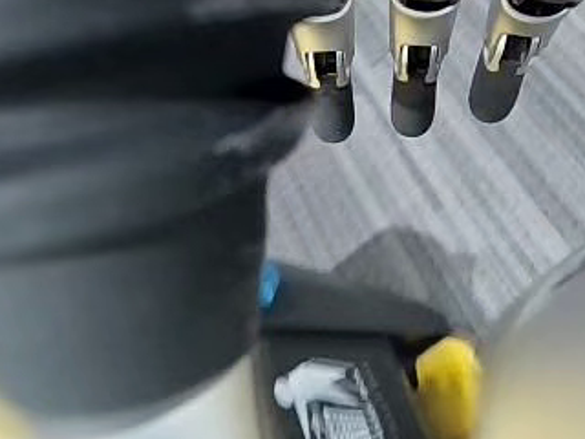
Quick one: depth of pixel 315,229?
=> About 77.8 cm
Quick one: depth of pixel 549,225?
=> About 55.3 cm
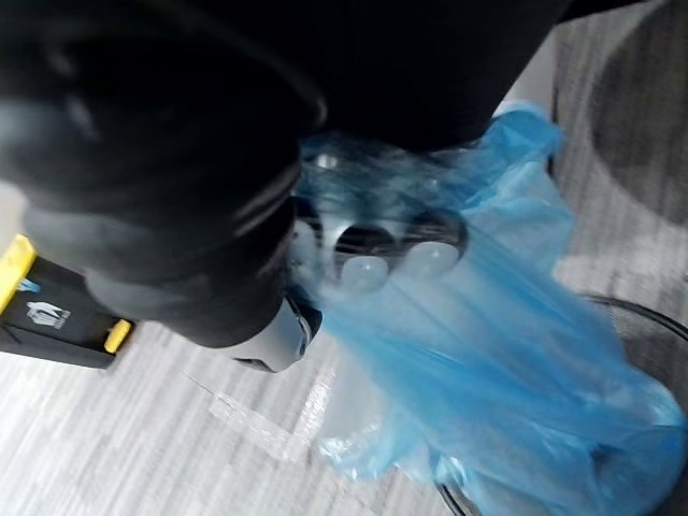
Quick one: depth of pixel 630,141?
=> About 50.0 cm
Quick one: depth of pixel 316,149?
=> About 6.9 cm
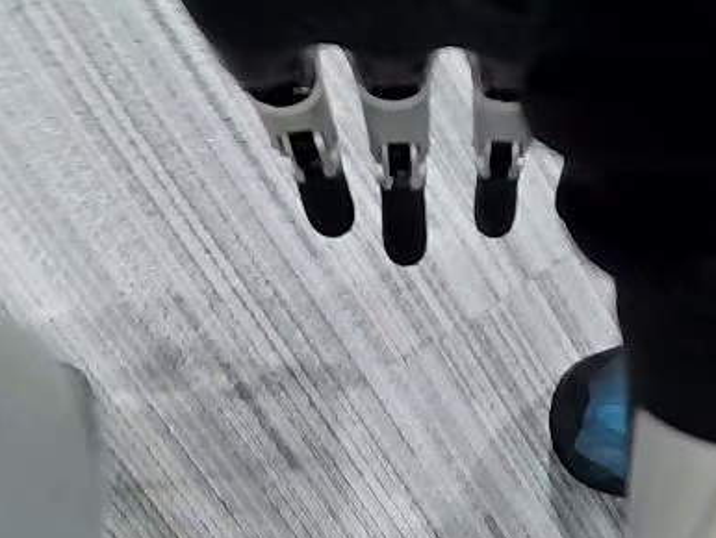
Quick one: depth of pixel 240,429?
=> About 54.8 cm
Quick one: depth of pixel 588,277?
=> About 63.6 cm
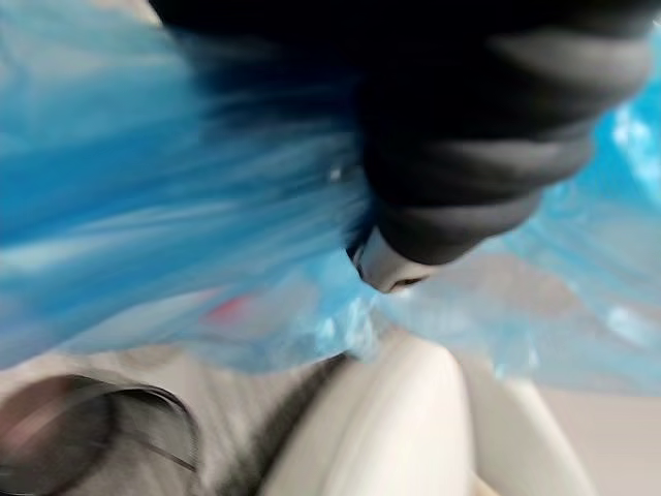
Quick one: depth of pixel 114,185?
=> About 6.6 cm
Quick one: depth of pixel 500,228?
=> About 6.2 cm
